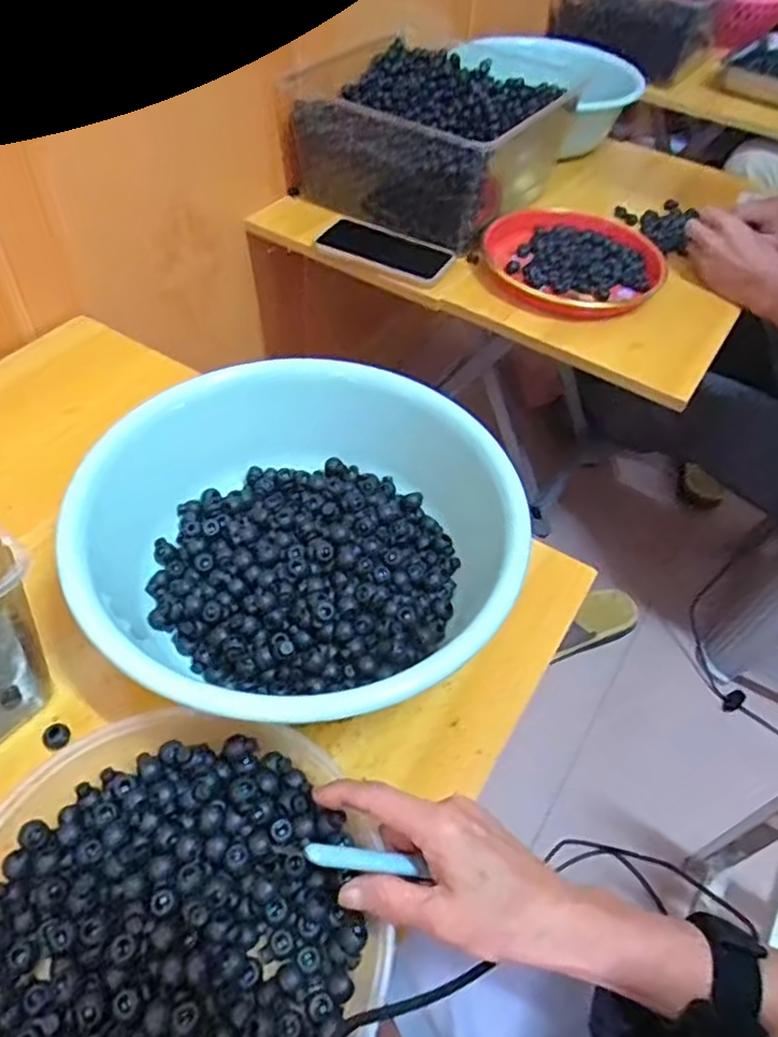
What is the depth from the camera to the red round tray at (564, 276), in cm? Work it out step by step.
Edge pixels: (480, 249), (665, 280)
Real span across the line of sight ≈ 22.9 cm
Span in pixels = √((665 − 480)² + (280 − 249)²) = 188 px
Focal length ≈ 680 px
Depth = focal length × real span ÷ span in pixels = 680 × 22.9 ÷ 188 = 82.8 cm
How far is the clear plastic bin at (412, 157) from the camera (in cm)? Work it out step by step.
Edge pixels: (282, 89), (549, 176)
Real span across the line of sight ≈ 37.0 cm
Span in pixels = √((549 − 282)² + (176 − 89)²) = 281 px
Depth = focal length × real span ÷ span in pixels = 680 × 37.0 ÷ 281 = 89.5 cm
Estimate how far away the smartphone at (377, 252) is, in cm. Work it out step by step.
Edge pixels: (324, 231), (445, 271)
Real span across the line of sight ≈ 15.5 cm
Span in pixels = √((445 − 324)² + (271 − 231)²) = 127 px
Depth = focal length × real span ÷ span in pixels = 680 × 15.5 ÷ 127 = 83.0 cm
